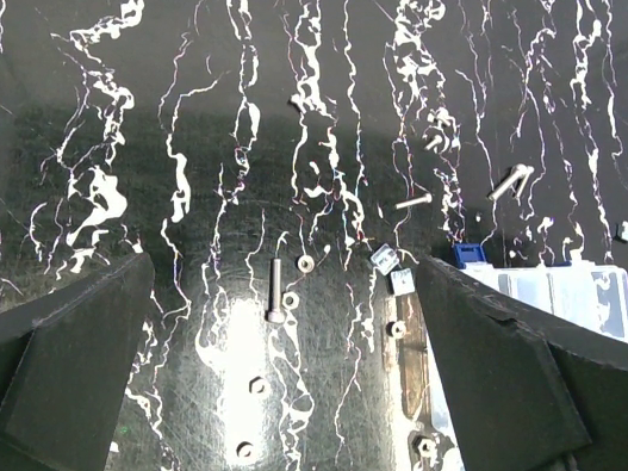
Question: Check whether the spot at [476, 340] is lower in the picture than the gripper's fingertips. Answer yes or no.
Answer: Yes

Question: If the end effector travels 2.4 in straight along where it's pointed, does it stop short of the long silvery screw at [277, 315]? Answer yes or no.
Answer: Yes

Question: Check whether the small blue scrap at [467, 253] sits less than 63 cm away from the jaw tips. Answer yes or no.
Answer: Yes

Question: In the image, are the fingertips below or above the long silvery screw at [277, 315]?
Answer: Above

